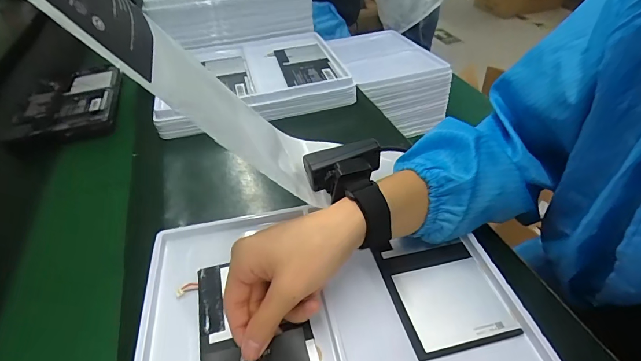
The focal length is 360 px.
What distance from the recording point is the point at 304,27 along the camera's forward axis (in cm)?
75.8

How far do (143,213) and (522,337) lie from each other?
17.27 inches

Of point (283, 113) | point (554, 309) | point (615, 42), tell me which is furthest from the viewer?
point (283, 113)

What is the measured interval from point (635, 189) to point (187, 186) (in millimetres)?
453

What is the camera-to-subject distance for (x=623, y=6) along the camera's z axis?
22.7 cm

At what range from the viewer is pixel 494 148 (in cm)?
32.8

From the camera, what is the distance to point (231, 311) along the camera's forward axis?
28.4 centimetres

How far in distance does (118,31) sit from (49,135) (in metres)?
0.479

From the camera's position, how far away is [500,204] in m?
0.336

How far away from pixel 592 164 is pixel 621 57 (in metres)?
0.084

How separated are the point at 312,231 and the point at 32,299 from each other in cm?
35.9

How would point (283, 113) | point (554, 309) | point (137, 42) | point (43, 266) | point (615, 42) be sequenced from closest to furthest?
point (137, 42) → point (615, 42) → point (554, 309) → point (43, 266) → point (283, 113)

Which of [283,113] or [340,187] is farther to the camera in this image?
[283,113]

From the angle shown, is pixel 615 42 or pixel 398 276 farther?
pixel 398 276

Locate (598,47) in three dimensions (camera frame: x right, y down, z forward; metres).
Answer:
(0.194, -0.093, 0.249)

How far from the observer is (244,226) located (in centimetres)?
39.7

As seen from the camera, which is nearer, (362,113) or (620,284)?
(620,284)

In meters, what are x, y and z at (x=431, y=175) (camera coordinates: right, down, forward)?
(0.101, -0.004, 0.324)

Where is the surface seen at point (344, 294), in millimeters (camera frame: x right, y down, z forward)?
(21, 101, 316)

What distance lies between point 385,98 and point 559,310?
1.901 ft

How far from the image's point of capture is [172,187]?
46.8 cm

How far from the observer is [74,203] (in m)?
0.453

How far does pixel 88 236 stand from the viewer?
441mm
